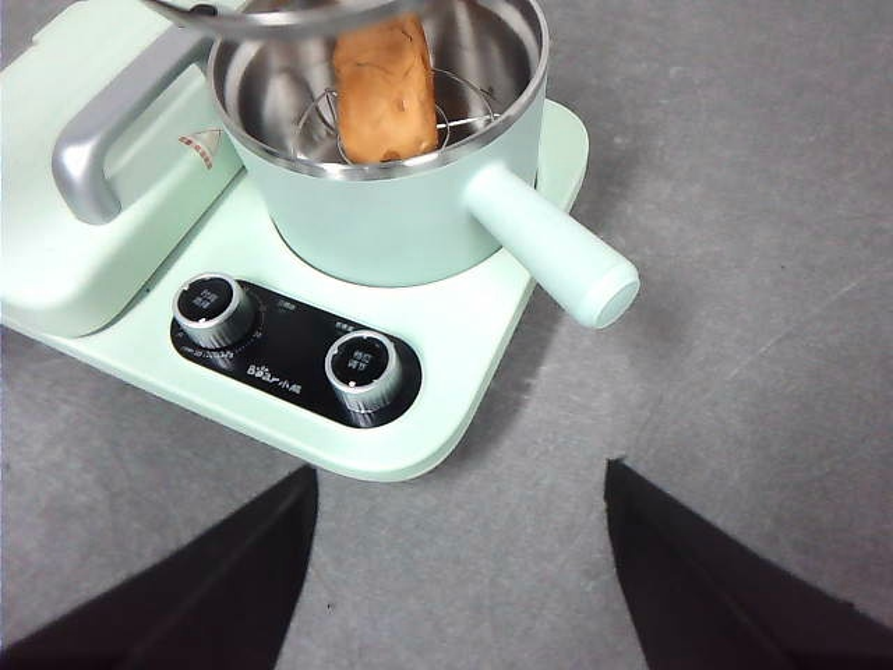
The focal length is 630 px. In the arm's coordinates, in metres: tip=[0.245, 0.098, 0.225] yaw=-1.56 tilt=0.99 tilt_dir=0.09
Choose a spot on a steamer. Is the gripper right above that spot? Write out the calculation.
Steamer: pixel (405, 197)
Going straight down, the gripper lands at: (508, 656)
Offset right in the picture ≈ -0.032 m
Offset up in the picture ≈ 0.156 m
Picture right, in the arm's axes = (cos(yaw), sin(yaw)) = (cos(-1.56), sin(-1.56)) = (0.011, -1.000)
Picture up, in the arm's axes = (-sin(yaw), cos(yaw)) = (1.000, 0.011)
Move = offset right × picture right + offset up × picture up = -0.032 × (0.011, -1.000) + 0.156 × (1.000, 0.011) = (0.156, 0.034) m
Target = tip + move = (0.245, 0.098) + (0.156, 0.034) = (0.401, 0.132) m
Distance to move = √(0.156² + 0.034²) = 0.160 m
Lined up (within 0.02 m)? 0.160 ≥ 0.02, so no
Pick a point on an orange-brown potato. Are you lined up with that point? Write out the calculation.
Orange-brown potato: pixel (384, 87)
Going straight down, the gripper lands at: (508, 656)
Offset right in the picture ≈ -0.041 m
Offset up in the picture ≈ 0.205 m
Picture right, in the arm's axes = (cos(yaw), sin(yaw)) = (cos(-1.56), sin(-1.56)) = (0.011, -1.000)
Picture up, in the arm's axes = (-sin(yaw), cos(yaw)) = (1.000, 0.011)
Move = offset right × picture right + offset up × picture up = -0.041 × (0.011, -1.000) + 0.205 × (1.000, 0.011) = (0.205, 0.043) m
Target = tip + move = (0.245, 0.098) + (0.205, 0.043) = (0.450, 0.141) m
Distance to move = √(0.205² + 0.043²) = 0.209 m
Lined up (within 0.02 m)? 0.209 ≥ 0.02, so no
